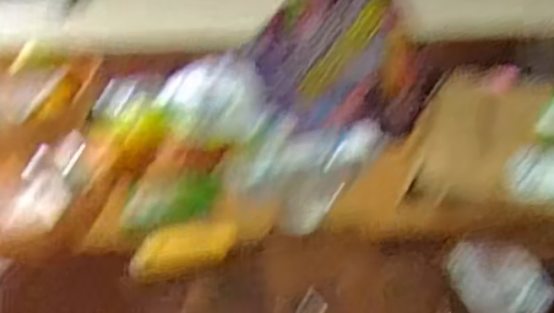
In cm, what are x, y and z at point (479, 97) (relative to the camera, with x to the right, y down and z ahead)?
(30.5, -8.8, 108.8)

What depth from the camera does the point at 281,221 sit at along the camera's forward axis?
3.027 feet

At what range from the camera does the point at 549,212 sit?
0.87 meters

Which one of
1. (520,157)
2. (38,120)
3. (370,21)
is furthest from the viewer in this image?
(370,21)

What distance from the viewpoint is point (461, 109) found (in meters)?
1.06

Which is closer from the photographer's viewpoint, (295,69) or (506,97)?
(295,69)

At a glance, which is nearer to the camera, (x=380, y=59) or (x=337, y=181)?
(x=337, y=181)

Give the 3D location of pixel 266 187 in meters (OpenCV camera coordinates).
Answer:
(-0.012, 0.038, 0.916)

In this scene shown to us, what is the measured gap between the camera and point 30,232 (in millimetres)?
854

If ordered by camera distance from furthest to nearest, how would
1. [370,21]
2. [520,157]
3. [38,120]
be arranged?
[370,21]
[520,157]
[38,120]

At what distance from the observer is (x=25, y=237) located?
0.85 m

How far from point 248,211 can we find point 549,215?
0.37 m

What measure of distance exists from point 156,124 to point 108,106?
0.451ft

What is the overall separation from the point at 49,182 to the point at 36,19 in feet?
5.58

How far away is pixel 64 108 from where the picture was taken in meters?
0.82

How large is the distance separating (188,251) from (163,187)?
0.431ft

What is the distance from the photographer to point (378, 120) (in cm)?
102.2

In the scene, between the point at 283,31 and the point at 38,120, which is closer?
the point at 38,120

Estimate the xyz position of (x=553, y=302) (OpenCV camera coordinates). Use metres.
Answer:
(0.284, 0.150, 0.746)

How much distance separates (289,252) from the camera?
107.3 centimetres

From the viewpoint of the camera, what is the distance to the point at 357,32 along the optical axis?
3.252ft

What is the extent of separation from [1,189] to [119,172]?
137 mm

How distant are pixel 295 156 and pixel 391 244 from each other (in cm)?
18.1
